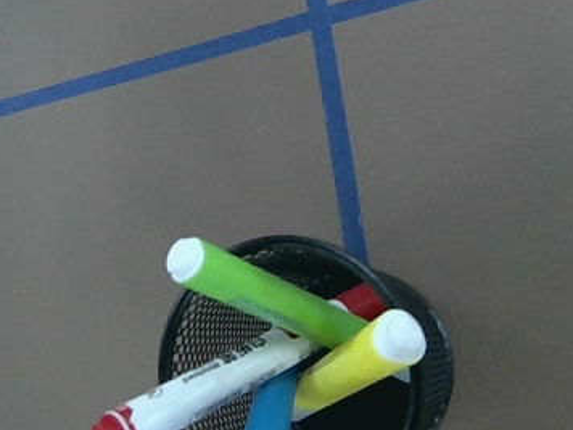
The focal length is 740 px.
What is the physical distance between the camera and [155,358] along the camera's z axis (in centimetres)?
36.6

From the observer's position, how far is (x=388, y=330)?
0.709ft

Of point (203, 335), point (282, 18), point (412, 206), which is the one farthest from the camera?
point (282, 18)

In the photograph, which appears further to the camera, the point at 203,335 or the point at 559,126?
the point at 559,126

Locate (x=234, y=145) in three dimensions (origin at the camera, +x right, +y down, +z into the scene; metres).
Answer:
(-0.026, -0.035, 0.368)

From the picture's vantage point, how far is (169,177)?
378 mm

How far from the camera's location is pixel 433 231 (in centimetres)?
33.1

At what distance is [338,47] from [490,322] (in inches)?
5.64

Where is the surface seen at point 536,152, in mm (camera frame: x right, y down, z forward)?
(105, -27, 322)

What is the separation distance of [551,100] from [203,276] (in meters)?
0.176

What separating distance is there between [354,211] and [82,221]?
14.8cm

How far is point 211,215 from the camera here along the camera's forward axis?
367 mm

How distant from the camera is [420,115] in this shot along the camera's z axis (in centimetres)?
34.0

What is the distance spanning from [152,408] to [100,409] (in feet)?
0.492

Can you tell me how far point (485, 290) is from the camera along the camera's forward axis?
1.054 feet

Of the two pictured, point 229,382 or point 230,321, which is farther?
point 230,321

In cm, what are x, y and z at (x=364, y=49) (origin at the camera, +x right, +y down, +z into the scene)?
(3.7, -7.9, 35.3)

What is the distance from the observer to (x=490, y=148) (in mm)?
328

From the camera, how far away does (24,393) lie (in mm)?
388

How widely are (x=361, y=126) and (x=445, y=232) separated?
0.062m

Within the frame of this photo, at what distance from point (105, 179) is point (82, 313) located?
2.80 inches

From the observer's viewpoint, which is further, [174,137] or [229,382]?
[174,137]

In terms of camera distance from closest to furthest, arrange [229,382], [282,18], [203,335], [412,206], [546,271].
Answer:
1. [229,382]
2. [203,335]
3. [546,271]
4. [412,206]
5. [282,18]
